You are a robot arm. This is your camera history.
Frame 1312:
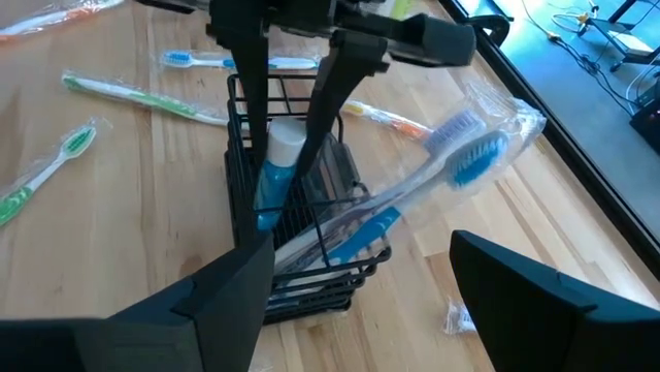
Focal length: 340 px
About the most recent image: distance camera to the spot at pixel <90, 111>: 0.303 m
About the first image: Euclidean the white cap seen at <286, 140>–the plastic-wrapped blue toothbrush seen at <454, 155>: 0.087 m
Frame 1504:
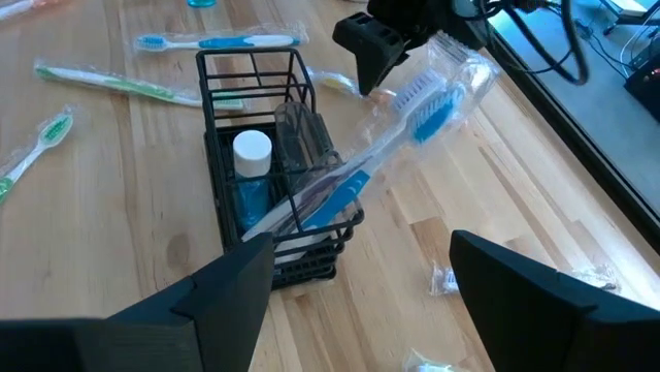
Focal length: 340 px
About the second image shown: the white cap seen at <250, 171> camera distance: 0.199 m
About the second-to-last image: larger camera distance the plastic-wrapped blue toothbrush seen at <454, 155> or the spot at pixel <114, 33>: the spot at pixel <114, 33>
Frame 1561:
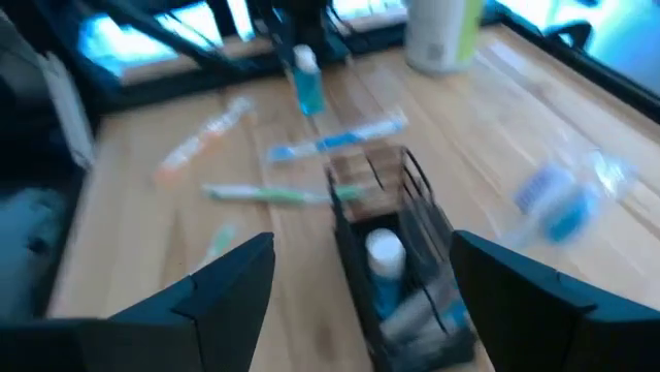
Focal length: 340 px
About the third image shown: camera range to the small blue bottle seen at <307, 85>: 0.463 m
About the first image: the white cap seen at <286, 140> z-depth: 0.183 m
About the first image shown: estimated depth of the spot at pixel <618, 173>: 1.962 m
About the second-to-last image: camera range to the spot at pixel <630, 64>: 2.473 m
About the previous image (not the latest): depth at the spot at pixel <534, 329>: 0.069 m
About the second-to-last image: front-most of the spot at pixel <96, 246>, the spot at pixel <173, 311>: the spot at pixel <173, 311>
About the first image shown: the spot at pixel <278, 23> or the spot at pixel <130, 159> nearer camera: the spot at pixel <278, 23>
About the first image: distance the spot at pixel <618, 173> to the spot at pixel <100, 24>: 2.507 m
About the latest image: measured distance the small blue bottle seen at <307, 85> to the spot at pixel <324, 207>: 0.185 m
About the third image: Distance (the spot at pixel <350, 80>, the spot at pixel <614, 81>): 0.376 m
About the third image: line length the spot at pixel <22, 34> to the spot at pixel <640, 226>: 0.752 m
